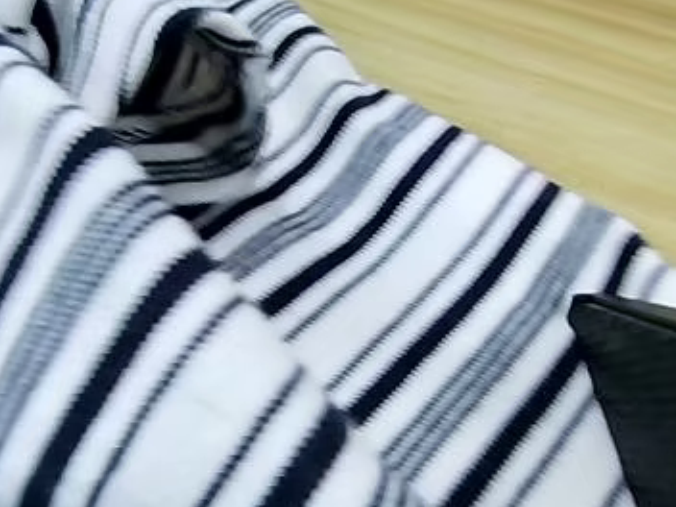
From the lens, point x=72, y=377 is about 70 mm away.
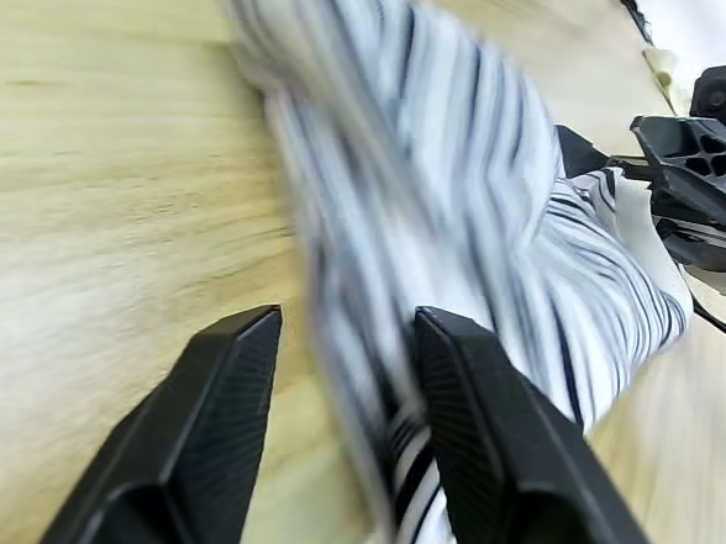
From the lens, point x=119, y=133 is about 109 mm away.
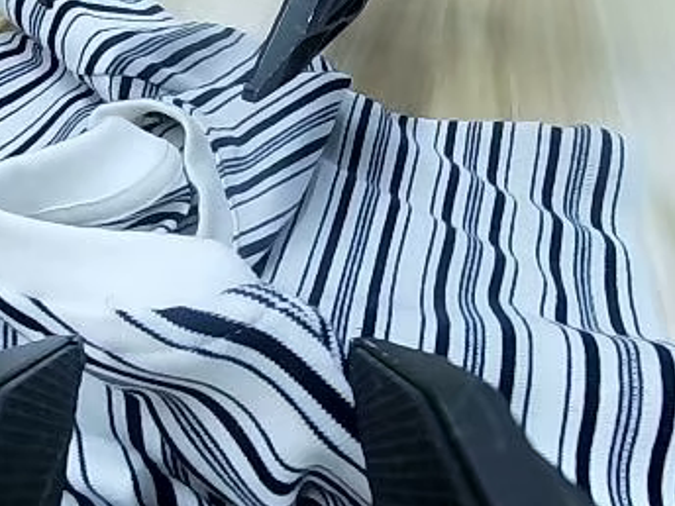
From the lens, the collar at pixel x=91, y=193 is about 144 mm away.
